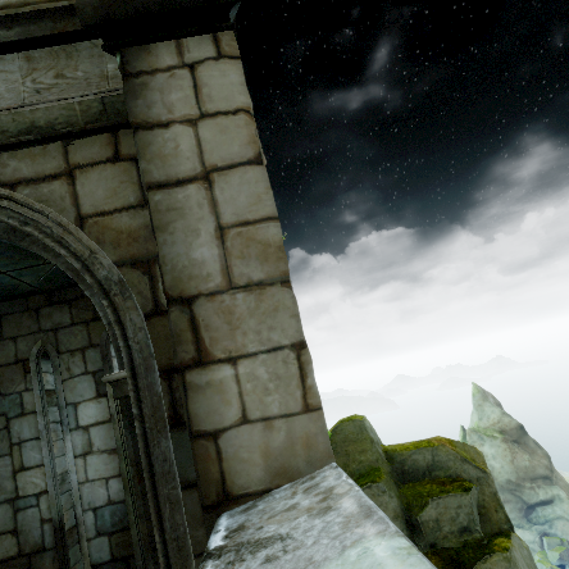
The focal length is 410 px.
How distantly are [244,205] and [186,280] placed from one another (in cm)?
53

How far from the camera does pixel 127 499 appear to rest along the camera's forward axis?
203 inches

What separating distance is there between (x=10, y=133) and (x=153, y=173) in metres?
1.13

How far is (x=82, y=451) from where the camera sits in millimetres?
5312

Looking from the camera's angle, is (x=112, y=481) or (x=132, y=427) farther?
(x=112, y=481)

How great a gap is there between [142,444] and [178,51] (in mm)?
2347

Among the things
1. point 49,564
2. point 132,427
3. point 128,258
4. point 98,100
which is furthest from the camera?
point 49,564

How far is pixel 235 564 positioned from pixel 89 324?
5.23 m

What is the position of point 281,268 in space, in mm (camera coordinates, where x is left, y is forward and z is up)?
(20, 2302, 77)

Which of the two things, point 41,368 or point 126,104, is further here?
point 41,368

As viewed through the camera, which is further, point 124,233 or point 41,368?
point 41,368

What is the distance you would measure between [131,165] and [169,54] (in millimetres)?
704

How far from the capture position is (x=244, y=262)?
90.5 inches

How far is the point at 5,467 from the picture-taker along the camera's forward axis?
5.22 metres

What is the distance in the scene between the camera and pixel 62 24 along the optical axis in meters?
3.14

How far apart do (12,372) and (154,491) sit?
4.46m

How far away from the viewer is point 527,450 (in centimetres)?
6395

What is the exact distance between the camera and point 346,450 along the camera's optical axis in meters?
5.08

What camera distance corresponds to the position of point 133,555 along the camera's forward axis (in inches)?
197

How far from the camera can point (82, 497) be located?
203 inches

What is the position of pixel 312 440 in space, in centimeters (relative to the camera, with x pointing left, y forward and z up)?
(-14, 206, -82)

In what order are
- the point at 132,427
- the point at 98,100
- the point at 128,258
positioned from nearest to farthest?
the point at 132,427 < the point at 128,258 < the point at 98,100

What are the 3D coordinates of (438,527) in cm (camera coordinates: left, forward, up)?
(-173, 434, -273)
